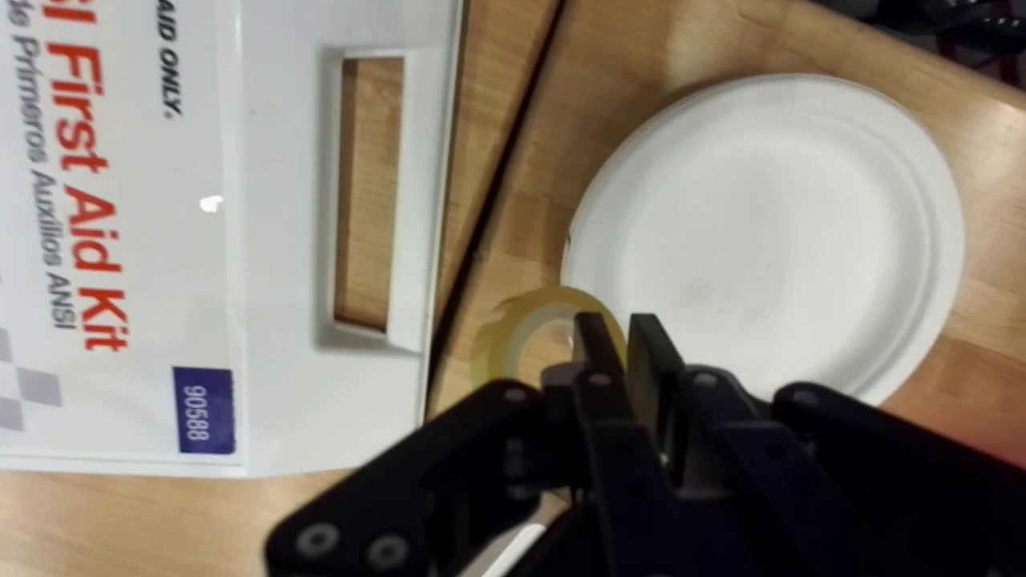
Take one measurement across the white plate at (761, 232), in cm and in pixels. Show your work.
Actual span ≈ 14.7 cm
Edges: (619, 146), (950, 310)
Span in the image = √((950 − 619)² + (310 − 146)²) = 369 px
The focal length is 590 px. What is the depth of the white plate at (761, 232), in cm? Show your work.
Depth = focal length × actual span / span in the image = 590 × 14.7 / 369 = 23.5 cm
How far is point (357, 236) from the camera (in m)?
0.233
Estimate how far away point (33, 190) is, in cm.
18.7
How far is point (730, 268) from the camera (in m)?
0.237
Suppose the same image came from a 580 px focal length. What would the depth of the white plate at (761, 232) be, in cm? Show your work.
Depth = focal length × actual span / span in the image = 580 × 14.7 / 369 = 23.1 cm
